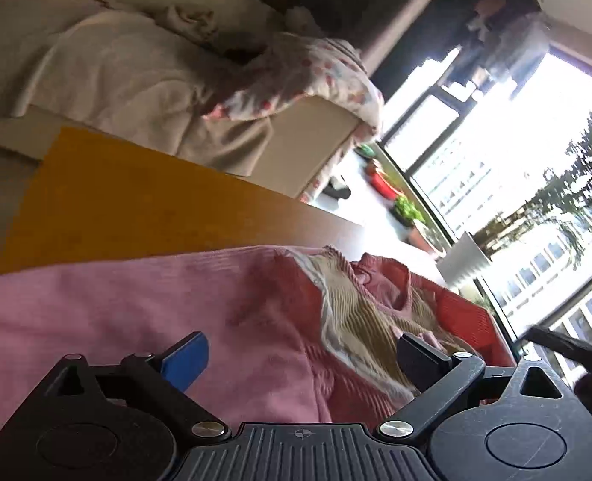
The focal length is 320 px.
- I'd like the distance from the camera to the spot at column 521, row 300. Use centimeters. Answer in a sentence.
- The distance between the lens and the spot at column 521, row 300 is 182.1 cm.
- Which of the spot at column 449, row 165 and the spot at column 204, row 270 is the camera farther from? Answer in a sentence.
- In terms of distance to the camera, between the spot at column 449, row 165 and the spot at column 204, row 270 the larger belongs to the spot at column 449, row 165.
- how about the spot at column 74, row 387, is it farther than 3 cm from the camera
- Yep
- Which has more distance from the camera: the spot at column 472, row 185 or the spot at column 228, row 125? Answer in a sentence.
- Between the spot at column 228, row 125 and the spot at column 472, row 185, the one lying at greater depth is the spot at column 472, row 185.
- Estimate the camera's range to the spot at column 379, row 66. Use centimeters. Answer in a sentence.
- In camera coordinates, the spot at column 379, row 66 has a depth of 119.3 cm.
- How far are the spot at column 379, row 66 and the spot at column 521, row 300 from each other in centimeters? Answer in a sentence.
- The segment joining the spot at column 379, row 66 and the spot at column 521, row 300 has a length of 179.8 cm.
- For the log: distance between the spot at column 228, row 125 and the spot at column 74, row 387 in centimeters? Answer in a sentence.
- From the spot at column 228, row 125 to the spot at column 74, row 387 it is 77.5 cm.
